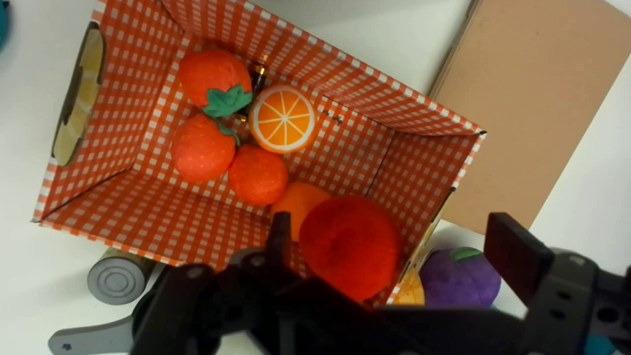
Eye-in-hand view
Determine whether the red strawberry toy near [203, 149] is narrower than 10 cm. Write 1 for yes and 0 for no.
1
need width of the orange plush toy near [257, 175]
roughly 4.8 cm
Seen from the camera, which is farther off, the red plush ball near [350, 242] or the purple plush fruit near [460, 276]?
the purple plush fruit
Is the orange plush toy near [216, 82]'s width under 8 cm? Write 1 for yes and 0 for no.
1
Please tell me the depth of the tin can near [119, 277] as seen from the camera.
roughly 27.8 cm
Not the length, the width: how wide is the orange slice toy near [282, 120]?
roughly 5.4 cm
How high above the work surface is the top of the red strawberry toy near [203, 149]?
roughly 5.9 cm
